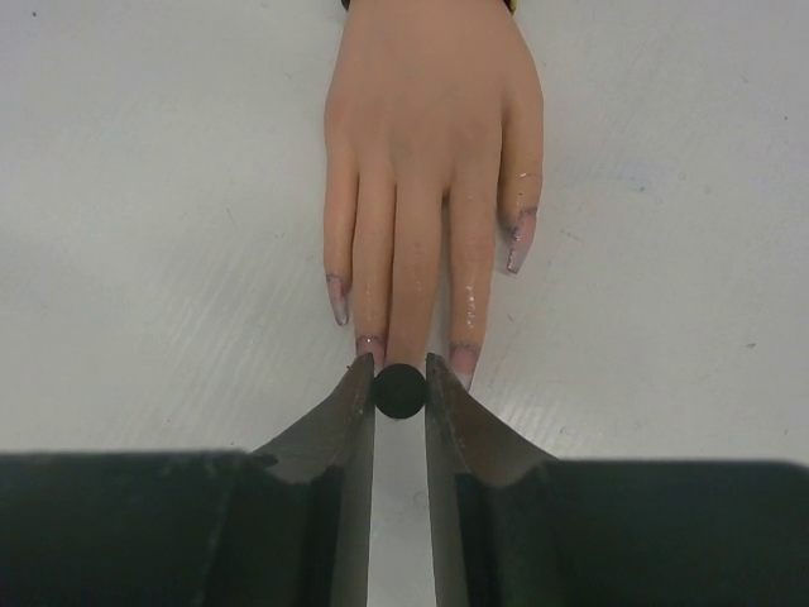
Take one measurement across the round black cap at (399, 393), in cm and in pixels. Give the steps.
Physical span: about 1.4 cm
Opposite edges: (399, 364), (399, 419)
Span in pixels = 419 - 364 = 55 px
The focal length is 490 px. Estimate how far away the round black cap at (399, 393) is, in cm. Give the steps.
Distance from the camera = focal length * physical span / span in pixels = 490 * 1.4 / 55 = 12.5 cm
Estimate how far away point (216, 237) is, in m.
0.206
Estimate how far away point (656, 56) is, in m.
0.216
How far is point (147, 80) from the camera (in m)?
0.216
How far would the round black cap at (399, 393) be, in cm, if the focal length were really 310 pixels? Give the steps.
Distance from the camera = focal length * physical span / span in pixels = 310 * 1.4 / 55 = 7.9 cm
